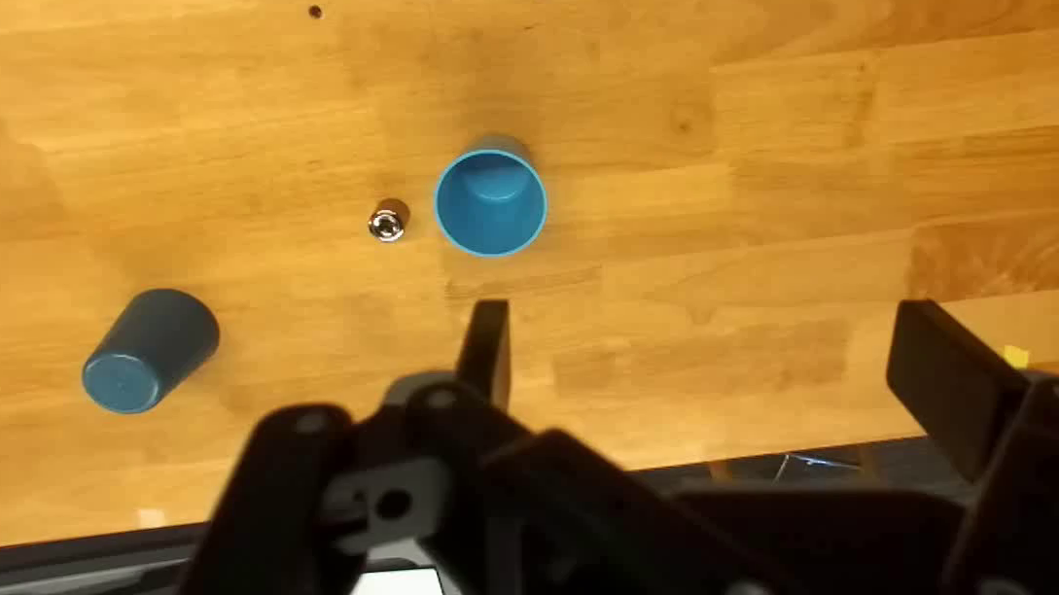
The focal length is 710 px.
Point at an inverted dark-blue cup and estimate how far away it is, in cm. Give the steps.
Pixel: (151, 350)
Edge pixels: (115, 319), (179, 383)
Size in the image = sqrt((179 - 115)**2 + (383 - 319)**2) = 91 px
Real size ~ 6.9 cm
Distance from the camera = focal length * real size / size in the image = 710 * 6.9 / 91 = 53.8 cm
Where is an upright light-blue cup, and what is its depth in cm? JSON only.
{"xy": [491, 205], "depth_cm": 55.4}
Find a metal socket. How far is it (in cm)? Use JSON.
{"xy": [389, 221], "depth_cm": 55.0}
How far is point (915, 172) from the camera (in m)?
0.58
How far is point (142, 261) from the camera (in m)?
0.58
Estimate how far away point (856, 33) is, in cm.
52.9
